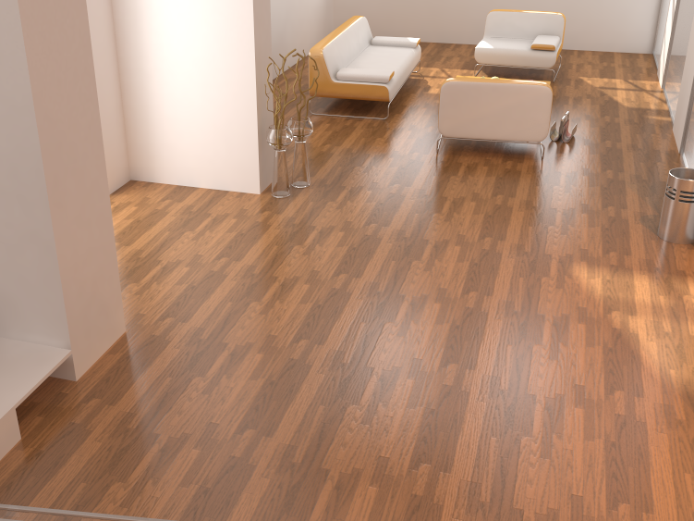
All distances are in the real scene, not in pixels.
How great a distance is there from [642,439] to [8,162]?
10.1 feet

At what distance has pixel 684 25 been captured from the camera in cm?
805

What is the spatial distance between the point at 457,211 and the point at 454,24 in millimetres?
5931

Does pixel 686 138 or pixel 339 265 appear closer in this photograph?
pixel 339 265

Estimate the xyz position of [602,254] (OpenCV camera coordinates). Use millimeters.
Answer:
(1660, -44, 5423)

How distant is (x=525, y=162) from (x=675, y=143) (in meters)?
1.51

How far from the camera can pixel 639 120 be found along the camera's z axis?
808cm

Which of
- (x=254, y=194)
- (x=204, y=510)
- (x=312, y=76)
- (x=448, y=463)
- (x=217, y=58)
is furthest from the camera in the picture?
(x=312, y=76)

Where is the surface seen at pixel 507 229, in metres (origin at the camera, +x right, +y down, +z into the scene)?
(1.11, -0.22, 5.76)

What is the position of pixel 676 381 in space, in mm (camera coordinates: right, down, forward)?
(1622, 594, 4147)

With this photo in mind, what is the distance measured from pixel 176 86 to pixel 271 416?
318cm

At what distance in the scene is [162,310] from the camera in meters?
4.69

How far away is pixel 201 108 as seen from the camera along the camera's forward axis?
611cm

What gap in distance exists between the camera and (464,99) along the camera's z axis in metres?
6.88

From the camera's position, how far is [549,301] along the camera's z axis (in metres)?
4.85

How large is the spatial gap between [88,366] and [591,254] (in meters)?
3.22

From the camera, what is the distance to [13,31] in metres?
3.29

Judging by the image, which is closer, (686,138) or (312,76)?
(686,138)

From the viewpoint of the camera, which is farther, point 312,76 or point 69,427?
point 312,76

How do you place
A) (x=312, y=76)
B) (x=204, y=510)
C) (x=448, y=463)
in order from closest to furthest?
(x=204, y=510)
(x=448, y=463)
(x=312, y=76)

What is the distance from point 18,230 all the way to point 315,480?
1769mm

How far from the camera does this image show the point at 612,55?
10.6 meters

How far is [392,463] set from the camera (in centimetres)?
356
